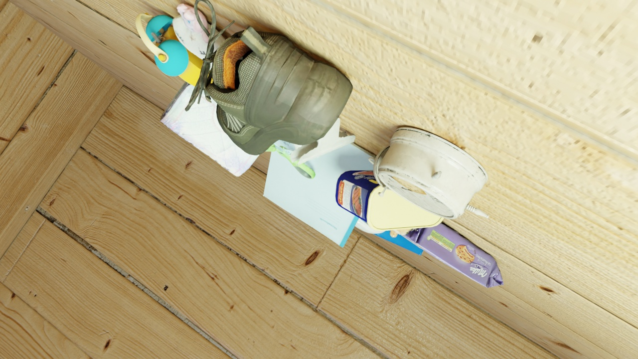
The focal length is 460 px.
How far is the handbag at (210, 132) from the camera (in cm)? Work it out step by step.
Opposite edges: (172, 100), (255, 160)
True size ≈ 16.3 cm
Apparent size = √((255 - 172)² + (160 - 100)²) = 102 px
Distance = focal length · true size / apparent size = 460 · 16.3 / 102 = 73.5 cm
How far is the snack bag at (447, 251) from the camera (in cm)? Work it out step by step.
Opposite edges: (414, 229), (502, 284)
True size ≈ 18.9 cm
Apparent size = √((502 - 414)² + (284 - 229)²) = 104 px
Distance = focal length · true size / apparent size = 460 · 18.9 / 104 = 83.6 cm
